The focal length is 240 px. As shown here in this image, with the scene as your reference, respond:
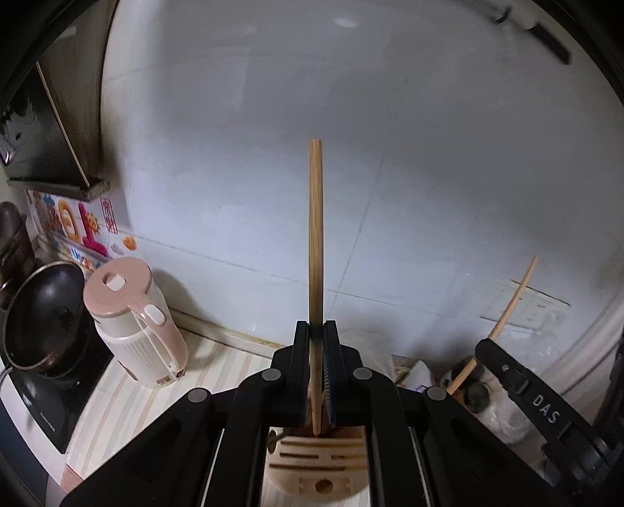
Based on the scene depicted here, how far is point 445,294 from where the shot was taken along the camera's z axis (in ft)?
1.099

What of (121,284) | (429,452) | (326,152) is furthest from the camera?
(121,284)

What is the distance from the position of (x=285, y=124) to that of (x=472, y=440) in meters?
0.287

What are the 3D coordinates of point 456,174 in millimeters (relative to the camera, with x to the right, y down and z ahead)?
(164, -105, 228)

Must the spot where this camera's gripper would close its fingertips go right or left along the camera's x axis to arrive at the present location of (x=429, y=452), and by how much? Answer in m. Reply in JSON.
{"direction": "right", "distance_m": 0.031}

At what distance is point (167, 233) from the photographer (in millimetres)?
350

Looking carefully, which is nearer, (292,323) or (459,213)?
(459,213)

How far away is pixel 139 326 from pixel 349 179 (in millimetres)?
360

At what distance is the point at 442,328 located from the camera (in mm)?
383

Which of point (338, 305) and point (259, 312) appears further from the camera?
point (259, 312)

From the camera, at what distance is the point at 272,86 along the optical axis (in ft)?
0.665

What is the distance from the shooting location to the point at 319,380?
126 millimetres

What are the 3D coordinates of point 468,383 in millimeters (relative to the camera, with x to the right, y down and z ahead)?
(286, 221, 337)

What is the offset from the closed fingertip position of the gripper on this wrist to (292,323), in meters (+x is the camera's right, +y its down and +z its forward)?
(-0.041, 0.073, 0.302)

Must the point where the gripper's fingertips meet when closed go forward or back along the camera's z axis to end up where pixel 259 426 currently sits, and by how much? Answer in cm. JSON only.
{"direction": "back", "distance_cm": 8.1}

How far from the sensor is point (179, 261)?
1.265 feet

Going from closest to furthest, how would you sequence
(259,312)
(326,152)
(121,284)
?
(326,152), (121,284), (259,312)

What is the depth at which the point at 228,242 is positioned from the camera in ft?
1.122

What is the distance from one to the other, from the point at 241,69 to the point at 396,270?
1.076ft

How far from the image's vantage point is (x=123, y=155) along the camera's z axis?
26.5 centimetres

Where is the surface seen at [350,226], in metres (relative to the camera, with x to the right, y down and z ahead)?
(0.045, -0.048, 0.295)

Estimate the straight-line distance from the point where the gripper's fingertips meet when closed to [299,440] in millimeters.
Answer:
177

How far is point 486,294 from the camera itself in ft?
1.050

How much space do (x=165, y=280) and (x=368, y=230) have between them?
0.408m

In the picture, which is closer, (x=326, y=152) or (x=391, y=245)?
(x=326, y=152)

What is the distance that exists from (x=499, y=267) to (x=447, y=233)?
0.398 feet

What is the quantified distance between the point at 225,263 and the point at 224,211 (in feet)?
0.312
